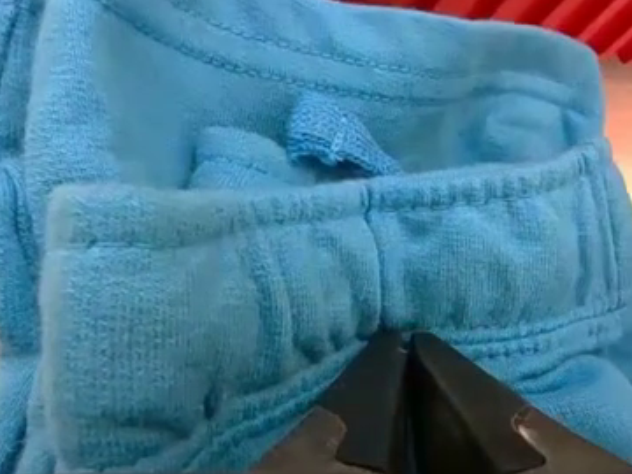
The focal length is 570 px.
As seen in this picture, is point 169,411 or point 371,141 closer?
point 169,411

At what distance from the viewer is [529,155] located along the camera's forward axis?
0.122 m

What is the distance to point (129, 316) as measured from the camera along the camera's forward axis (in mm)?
82

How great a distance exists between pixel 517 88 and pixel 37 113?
96mm

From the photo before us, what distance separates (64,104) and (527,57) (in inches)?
3.80

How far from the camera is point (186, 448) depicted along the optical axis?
8.6 cm

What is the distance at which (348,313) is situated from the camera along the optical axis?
3.87 inches

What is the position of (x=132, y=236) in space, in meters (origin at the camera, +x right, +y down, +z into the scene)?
(-0.027, 0.000, 0.084)

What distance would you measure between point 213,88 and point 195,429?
0.195 ft

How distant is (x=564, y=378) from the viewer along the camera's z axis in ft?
0.351

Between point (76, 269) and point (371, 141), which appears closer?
point (76, 269)

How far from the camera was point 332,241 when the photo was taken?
9.9 cm

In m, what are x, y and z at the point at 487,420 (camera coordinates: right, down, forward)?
(0.021, 0.023, 0.068)

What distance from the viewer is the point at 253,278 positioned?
0.093m

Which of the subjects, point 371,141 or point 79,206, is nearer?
point 79,206

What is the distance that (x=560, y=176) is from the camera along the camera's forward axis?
4.49 inches

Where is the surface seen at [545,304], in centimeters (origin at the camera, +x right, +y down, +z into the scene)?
(4.5, 1.3, 10.8)

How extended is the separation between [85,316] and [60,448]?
19 mm

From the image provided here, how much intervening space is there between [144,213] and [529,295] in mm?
71

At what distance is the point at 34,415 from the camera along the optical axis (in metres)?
0.087

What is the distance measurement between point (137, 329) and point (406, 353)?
0.142 feet
